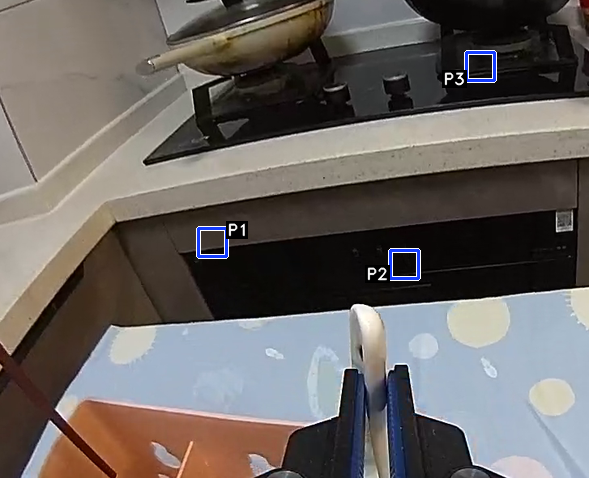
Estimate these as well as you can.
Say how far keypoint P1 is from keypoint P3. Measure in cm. 50.5
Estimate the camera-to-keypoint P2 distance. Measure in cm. 69.8
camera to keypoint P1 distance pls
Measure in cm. 75.1
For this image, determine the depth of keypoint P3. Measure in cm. 73.6
